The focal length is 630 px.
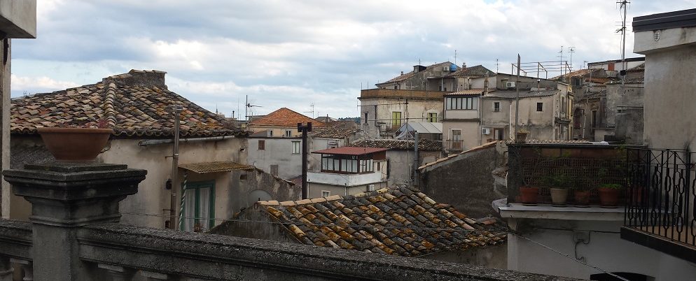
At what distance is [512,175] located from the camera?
931cm

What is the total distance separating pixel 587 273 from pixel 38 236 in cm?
745

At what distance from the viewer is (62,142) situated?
4.07 m

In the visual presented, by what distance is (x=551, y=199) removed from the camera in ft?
29.6

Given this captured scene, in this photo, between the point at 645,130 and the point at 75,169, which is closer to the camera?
the point at 75,169

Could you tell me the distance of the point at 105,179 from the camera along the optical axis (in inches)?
154

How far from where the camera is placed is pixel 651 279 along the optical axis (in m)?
8.71

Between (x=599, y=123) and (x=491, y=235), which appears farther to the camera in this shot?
(x=599, y=123)

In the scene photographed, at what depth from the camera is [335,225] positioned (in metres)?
10.2

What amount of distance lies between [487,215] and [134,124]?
38.0 feet

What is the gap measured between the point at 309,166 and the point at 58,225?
3946 cm

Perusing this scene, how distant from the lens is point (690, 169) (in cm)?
710

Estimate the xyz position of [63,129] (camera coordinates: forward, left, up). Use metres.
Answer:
(4.06, 1.84, 0.07)

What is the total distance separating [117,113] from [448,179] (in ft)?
38.1

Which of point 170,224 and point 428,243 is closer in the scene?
point 428,243

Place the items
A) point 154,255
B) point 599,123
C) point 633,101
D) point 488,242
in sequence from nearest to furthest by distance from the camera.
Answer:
point 154,255
point 488,242
point 633,101
point 599,123

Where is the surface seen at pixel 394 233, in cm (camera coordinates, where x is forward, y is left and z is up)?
(1075, -80, -160)

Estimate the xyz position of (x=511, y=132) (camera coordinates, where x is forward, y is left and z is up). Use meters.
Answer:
(43.94, -11.45, 0.56)

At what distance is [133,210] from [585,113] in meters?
39.8

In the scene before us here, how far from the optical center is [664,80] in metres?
8.88

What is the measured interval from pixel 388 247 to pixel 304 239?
4.63 feet

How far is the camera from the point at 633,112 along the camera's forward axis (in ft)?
44.4

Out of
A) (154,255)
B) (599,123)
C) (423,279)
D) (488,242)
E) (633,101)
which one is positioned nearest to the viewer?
(423,279)
